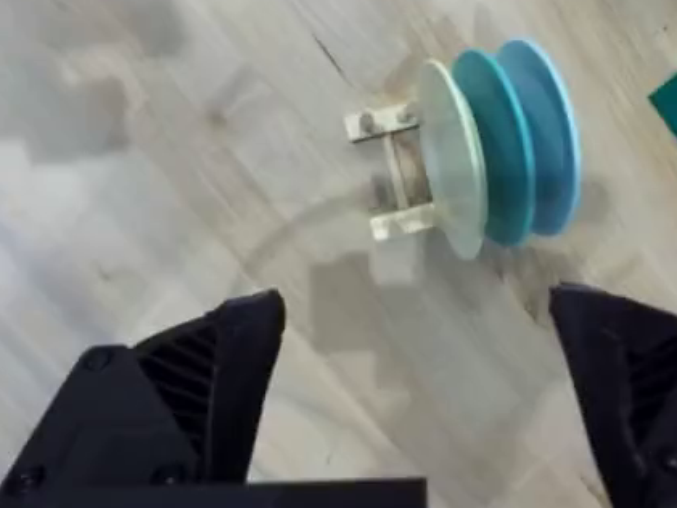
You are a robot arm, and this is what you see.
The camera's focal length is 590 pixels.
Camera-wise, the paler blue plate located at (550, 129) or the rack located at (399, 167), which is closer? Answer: the paler blue plate
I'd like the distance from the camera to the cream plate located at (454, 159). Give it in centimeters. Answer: about 31.5 cm
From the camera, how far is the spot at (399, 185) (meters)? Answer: about 0.394 m
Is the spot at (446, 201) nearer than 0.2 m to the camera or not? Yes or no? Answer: no
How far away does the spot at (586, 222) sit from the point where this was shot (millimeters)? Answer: about 399 mm
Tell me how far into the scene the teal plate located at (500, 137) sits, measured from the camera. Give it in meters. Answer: about 0.299 m
